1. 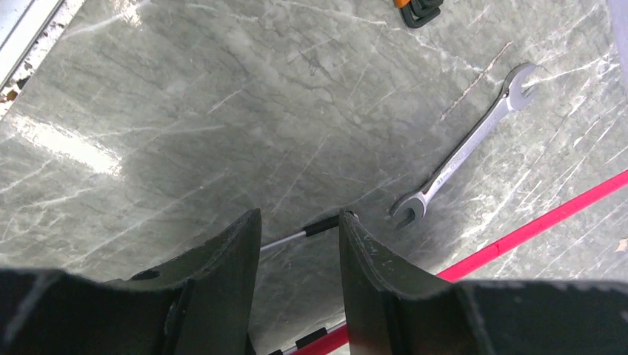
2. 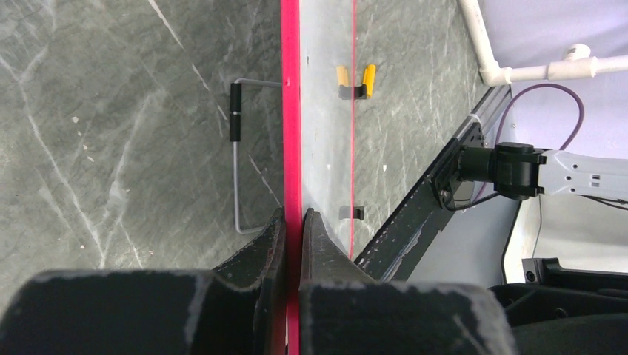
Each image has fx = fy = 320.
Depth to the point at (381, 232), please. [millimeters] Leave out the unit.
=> 484
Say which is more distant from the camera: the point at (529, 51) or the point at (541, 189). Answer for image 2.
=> point at (529, 51)
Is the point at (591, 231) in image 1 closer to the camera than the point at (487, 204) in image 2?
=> Yes.
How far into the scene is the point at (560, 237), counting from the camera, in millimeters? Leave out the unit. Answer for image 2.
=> 1111
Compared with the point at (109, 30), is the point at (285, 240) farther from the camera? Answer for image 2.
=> No.
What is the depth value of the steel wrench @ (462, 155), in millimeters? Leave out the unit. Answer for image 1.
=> 352
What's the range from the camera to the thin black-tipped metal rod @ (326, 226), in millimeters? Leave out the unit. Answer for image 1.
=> 327
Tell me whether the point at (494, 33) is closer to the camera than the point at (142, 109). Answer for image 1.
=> No.
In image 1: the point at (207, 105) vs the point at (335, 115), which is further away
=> point at (335, 115)
